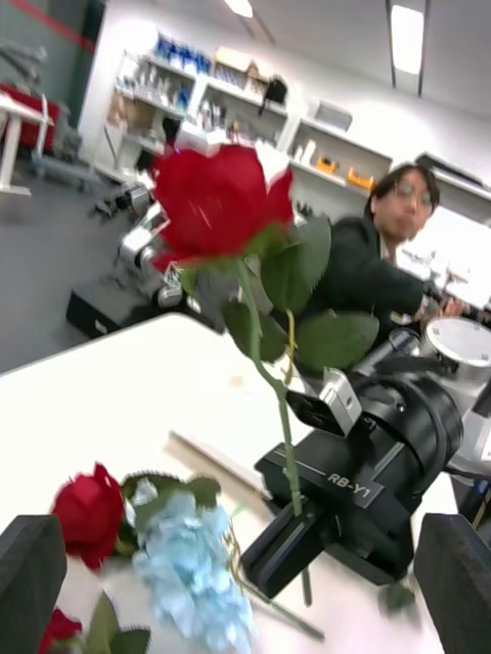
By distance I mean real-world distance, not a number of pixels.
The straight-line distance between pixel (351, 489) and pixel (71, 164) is 6.96 m.
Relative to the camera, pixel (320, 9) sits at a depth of 4.24 m.
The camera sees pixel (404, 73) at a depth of 4.61 m.
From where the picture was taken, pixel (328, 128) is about 5.19 m away.
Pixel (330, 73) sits 5.13 m from the camera.
